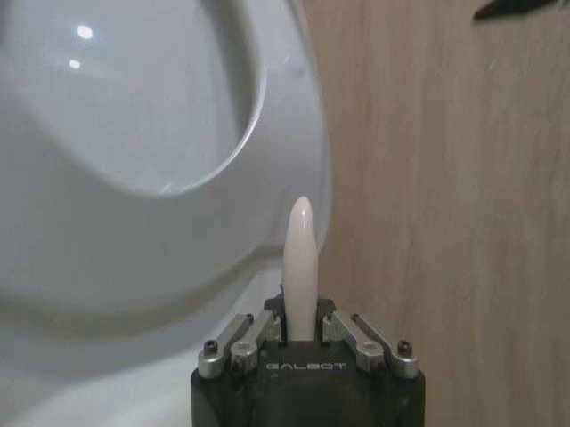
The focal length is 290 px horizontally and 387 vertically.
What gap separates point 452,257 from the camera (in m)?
0.514

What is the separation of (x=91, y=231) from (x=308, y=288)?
0.473 feet

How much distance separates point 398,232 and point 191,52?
1.515 ft

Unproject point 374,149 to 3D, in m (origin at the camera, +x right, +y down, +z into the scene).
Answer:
(0.195, -0.115, 0.641)

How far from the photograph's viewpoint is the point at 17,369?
0.181m

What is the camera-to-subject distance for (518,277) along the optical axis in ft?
1.456

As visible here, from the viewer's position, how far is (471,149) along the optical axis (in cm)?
49.9

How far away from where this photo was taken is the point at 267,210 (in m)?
0.286

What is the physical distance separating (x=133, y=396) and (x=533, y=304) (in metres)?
0.532

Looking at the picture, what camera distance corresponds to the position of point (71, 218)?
0.180 metres

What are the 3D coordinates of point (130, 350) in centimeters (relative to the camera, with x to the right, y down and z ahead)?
(-12.3, 7.9, 22.7)

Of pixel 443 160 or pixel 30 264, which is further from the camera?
pixel 443 160

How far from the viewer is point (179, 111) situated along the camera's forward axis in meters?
0.292

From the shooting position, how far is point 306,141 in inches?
12.36

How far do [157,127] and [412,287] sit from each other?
49.9 centimetres

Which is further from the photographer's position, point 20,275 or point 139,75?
point 139,75

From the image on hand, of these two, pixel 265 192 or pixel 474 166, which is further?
pixel 474 166

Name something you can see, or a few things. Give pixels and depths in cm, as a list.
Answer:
- toilet brush (300,267): 17.5 cm
